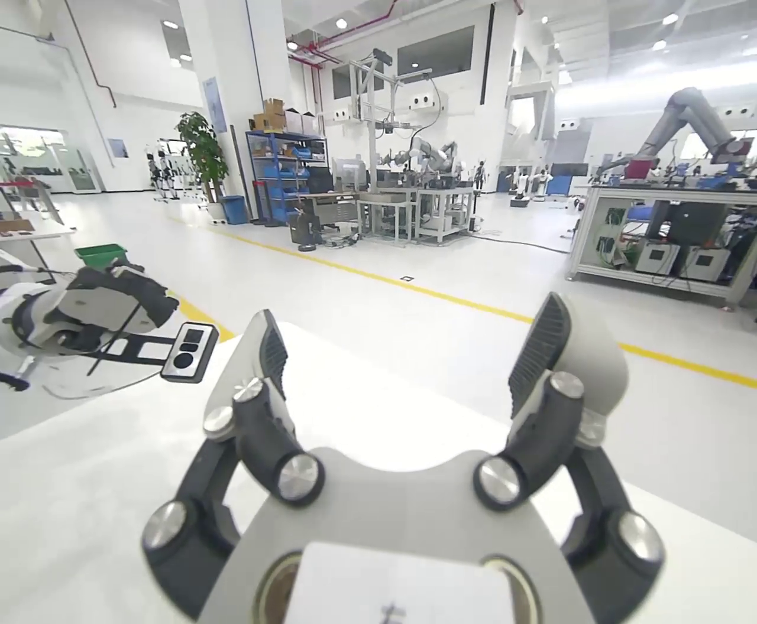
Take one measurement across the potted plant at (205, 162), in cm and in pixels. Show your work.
Actual span ≈ 49.7 cm
Opposite edges: (195, 167), (223, 156)
Span in pixels = √((223 − 195)² + (167 − 156)²) = 30 px
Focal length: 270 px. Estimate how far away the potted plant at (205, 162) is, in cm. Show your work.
Distance from the camera = focal length × actual span ÷ span in pixels = 270 × 49.7 ÷ 30 = 447.3 cm
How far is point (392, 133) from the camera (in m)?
4.404
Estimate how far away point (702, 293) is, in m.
2.524
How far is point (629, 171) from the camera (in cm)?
252.3
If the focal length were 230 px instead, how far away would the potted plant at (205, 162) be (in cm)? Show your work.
Distance from the camera = focal length × actual span ÷ span in pixels = 230 × 49.7 ÷ 30 = 381.0 cm
